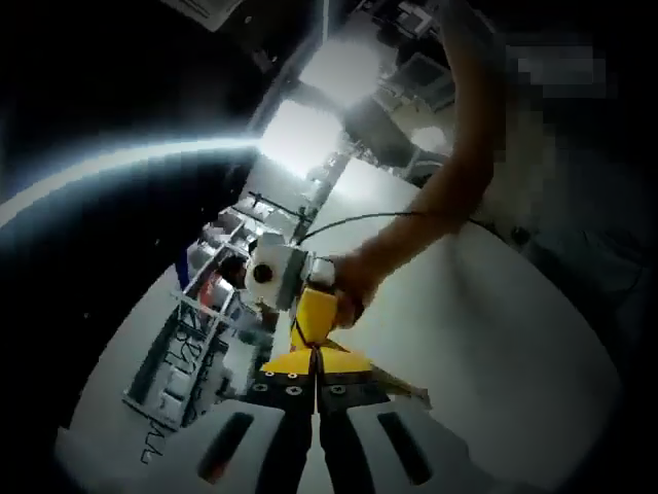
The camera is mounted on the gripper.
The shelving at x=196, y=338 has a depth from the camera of 8 ft.
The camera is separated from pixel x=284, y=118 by 14 ft.
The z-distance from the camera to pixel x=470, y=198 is 1 ft.
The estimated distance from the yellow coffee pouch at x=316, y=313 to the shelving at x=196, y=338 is 11 ft.
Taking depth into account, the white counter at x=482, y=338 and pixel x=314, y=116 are 16 ft apart.
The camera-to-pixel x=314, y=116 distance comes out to 14 ft.
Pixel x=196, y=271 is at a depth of 12 ft.
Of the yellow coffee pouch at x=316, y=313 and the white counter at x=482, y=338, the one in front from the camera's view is the yellow coffee pouch.
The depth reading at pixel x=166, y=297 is 9 ft.
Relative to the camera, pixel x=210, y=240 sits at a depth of 12 ft.
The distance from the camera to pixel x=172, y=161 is 7 ft.
